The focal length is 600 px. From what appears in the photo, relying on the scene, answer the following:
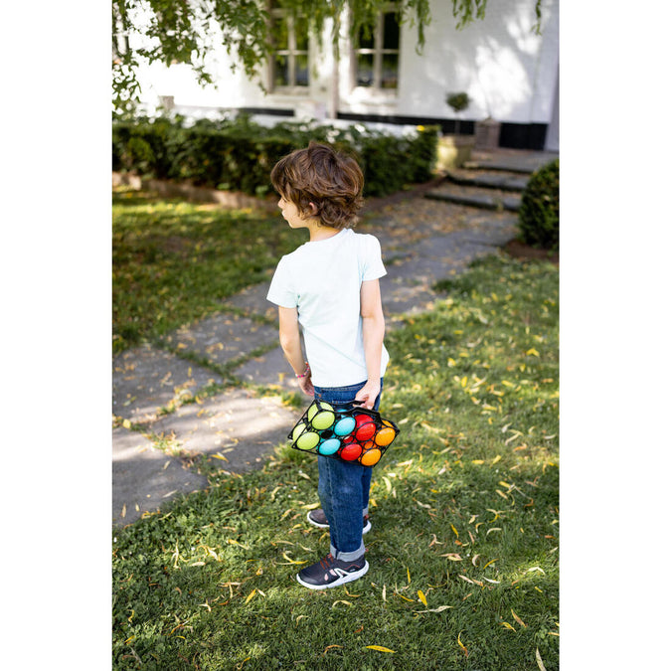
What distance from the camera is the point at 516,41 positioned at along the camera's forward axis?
37.4 ft

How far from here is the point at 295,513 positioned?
2.69 metres

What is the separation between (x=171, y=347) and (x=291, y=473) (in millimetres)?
1744

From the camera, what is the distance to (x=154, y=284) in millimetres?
5383

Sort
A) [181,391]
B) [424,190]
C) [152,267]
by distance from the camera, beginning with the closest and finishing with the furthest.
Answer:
[181,391] < [152,267] < [424,190]

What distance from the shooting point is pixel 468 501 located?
2750 mm

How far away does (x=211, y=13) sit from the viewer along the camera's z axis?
12.6 ft

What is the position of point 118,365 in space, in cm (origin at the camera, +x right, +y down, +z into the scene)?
(-146, 20, 405)

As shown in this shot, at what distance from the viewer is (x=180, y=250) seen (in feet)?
21.3

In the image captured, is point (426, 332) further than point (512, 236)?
No

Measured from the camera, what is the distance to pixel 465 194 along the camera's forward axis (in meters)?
9.07

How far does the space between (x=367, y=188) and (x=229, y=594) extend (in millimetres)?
6700

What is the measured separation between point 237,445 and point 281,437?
0.79 feet

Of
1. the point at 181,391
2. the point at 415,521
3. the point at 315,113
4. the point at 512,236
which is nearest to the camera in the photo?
the point at 415,521

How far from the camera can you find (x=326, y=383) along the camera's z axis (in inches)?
80.6

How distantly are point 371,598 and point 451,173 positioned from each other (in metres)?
8.62

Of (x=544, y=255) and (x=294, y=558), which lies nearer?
(x=294, y=558)

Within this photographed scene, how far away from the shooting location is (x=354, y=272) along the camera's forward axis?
1.91 metres

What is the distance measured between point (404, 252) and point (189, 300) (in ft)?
8.36

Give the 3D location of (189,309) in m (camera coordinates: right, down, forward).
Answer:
(-1.19, -0.21, 4.89)

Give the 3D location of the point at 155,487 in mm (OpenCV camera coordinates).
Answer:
(-853, 721, 2842)

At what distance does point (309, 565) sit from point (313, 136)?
654 cm

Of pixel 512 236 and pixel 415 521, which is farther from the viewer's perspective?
pixel 512 236
